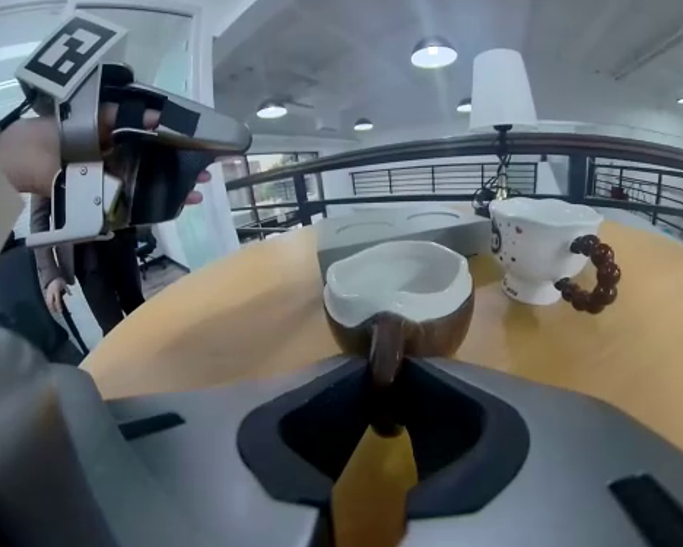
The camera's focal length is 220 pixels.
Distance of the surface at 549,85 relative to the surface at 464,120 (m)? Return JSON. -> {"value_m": 2.19}
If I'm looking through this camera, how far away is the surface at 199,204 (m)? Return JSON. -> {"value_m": 1.51}
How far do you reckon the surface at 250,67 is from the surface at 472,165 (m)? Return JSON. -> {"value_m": 5.24}
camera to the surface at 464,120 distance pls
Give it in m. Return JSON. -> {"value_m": 4.03}
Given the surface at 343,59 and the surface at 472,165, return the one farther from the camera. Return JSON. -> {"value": "surface at 472,165"}
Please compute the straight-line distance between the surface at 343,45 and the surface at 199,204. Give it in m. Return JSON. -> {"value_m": 3.70}
